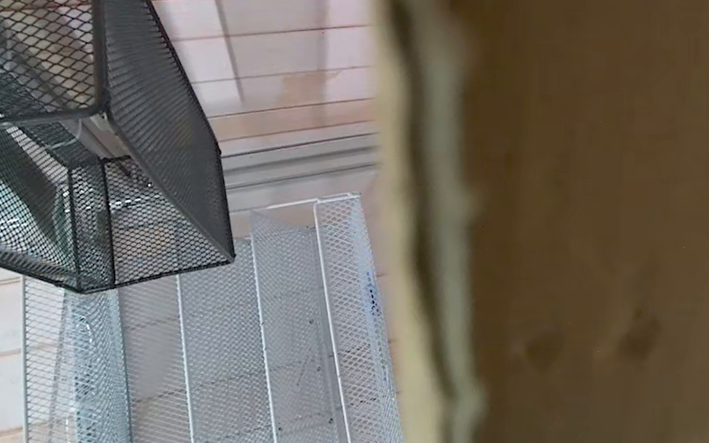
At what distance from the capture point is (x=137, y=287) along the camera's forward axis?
2.193ft

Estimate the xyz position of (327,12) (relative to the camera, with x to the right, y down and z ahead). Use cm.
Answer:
(-1.9, -15.7, 47.0)

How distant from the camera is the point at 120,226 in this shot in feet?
1.835

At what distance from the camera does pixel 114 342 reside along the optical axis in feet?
2.131

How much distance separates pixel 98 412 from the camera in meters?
0.625

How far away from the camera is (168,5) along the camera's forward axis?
44.3cm

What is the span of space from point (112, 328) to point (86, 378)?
0.164 ft

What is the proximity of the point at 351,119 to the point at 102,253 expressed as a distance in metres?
0.276

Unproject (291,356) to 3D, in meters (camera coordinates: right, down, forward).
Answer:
(-0.063, 0.135, 0.662)

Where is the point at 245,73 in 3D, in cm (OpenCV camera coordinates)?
(-9.4, -12.6, 54.4)

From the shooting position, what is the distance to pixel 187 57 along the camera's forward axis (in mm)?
508

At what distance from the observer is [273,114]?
62.6 centimetres

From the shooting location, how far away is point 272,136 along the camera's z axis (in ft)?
2.215

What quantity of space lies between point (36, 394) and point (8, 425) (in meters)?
0.072

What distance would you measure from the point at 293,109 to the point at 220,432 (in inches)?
12.65

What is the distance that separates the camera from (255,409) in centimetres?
65.2
